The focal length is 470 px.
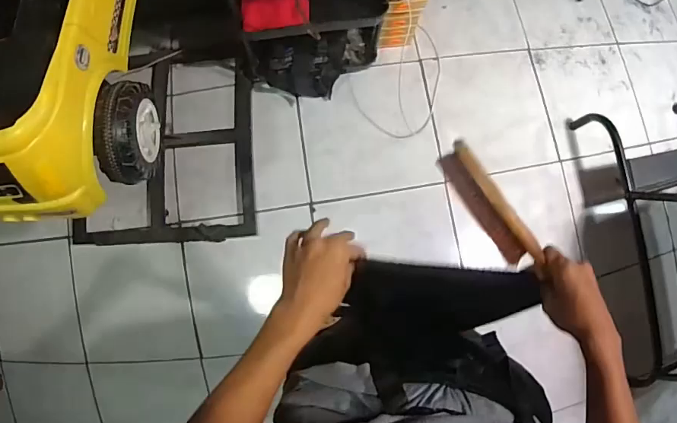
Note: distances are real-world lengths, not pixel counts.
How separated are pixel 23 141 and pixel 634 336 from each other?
150.1 cm

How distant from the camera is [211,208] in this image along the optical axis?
130.4cm

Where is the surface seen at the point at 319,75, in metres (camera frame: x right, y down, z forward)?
(-0.058, -0.389, 1.308)

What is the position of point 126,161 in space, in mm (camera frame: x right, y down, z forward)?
(-304, -63, 617)

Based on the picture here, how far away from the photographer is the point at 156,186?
1326 millimetres

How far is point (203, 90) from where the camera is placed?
4.540ft

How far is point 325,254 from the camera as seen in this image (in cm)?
48.0

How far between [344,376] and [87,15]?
21.86 inches

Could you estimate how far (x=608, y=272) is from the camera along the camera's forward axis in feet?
4.08

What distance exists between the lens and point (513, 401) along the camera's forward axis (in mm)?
441

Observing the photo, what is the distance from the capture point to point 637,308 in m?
1.15

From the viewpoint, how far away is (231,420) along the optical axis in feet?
1.31

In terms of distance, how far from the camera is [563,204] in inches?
52.65

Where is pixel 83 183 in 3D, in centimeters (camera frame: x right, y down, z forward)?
(-35.1, -2.7, 57.3)
